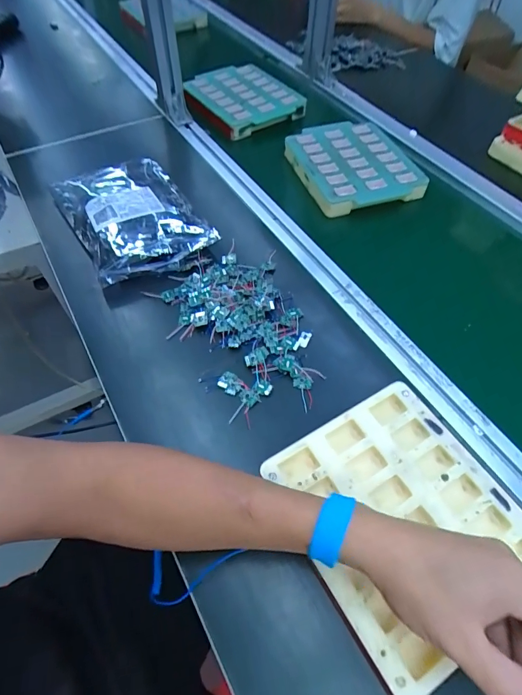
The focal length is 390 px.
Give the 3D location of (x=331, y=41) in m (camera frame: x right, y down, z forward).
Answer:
(0.154, -0.673, 0.858)

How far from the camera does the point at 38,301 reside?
1.373 metres

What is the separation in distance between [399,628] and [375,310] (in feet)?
1.082

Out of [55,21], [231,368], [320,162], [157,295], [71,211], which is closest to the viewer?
[231,368]

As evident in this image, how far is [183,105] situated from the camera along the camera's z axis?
779 mm

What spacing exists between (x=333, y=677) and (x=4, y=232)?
813mm

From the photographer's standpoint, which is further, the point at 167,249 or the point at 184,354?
the point at 167,249

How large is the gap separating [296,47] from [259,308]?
2.811 ft

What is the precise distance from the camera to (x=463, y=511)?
0.341m

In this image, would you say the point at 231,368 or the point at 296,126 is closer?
the point at 231,368

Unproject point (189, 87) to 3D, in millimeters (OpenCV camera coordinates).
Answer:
(-150, -548, 825)

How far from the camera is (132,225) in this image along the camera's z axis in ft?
1.752

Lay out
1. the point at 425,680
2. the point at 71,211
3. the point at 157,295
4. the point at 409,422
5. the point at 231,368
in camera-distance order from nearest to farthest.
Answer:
1. the point at 425,680
2. the point at 409,422
3. the point at 231,368
4. the point at 157,295
5. the point at 71,211

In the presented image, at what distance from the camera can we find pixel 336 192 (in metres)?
0.613

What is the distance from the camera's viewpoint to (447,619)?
0.228 m

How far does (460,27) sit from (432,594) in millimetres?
1355

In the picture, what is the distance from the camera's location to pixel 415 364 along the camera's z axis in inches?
17.76

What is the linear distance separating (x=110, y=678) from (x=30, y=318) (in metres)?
1.317

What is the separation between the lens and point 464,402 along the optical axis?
1.398ft

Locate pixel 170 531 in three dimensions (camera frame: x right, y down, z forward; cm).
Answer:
(-6.8, 13.9, 29.5)

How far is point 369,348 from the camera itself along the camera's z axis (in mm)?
463

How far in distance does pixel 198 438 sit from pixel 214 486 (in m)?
0.117
